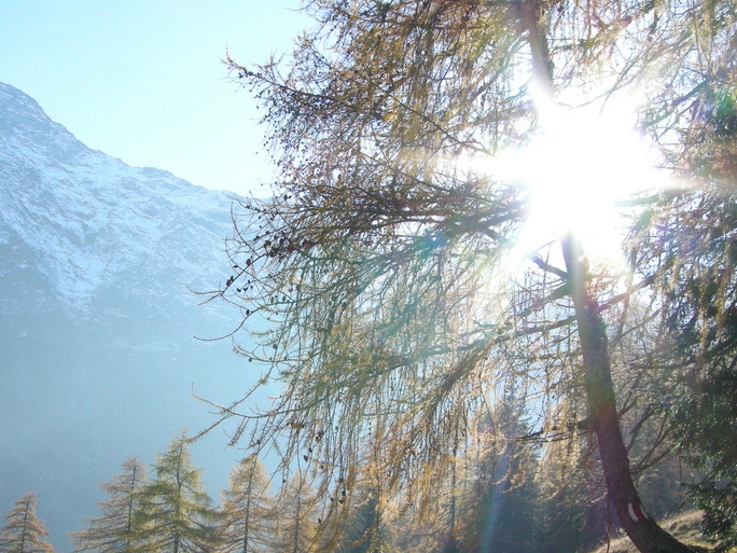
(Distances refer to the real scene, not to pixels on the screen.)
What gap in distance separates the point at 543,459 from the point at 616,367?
1197 mm

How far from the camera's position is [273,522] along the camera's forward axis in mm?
26905

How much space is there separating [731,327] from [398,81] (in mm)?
3310

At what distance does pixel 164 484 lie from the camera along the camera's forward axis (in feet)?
78.4

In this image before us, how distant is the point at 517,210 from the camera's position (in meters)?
4.61

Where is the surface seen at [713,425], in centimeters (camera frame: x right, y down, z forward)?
(372, 162, 692)

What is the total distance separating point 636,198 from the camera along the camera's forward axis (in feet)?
15.0

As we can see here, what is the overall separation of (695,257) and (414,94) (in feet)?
7.24

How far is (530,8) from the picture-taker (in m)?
4.67

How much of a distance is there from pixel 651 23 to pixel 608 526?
11.9ft

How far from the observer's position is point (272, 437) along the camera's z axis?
3.99 meters

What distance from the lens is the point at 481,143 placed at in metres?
4.88

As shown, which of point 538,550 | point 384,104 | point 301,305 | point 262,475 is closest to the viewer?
point 301,305

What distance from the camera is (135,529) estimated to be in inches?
936

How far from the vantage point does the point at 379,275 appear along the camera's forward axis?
4.24 meters

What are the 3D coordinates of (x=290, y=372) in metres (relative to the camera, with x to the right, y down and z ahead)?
(-0.51, 0.62, 3.99)

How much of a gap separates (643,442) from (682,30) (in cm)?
622

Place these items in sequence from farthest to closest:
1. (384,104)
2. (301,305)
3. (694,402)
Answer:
(694,402), (384,104), (301,305)

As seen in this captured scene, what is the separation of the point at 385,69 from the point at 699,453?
652 centimetres

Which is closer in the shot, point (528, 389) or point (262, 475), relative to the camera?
point (528, 389)

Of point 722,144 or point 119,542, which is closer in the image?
point 722,144

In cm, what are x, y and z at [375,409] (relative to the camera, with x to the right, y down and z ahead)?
(4, 92, 426)

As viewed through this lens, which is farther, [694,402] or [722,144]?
[694,402]
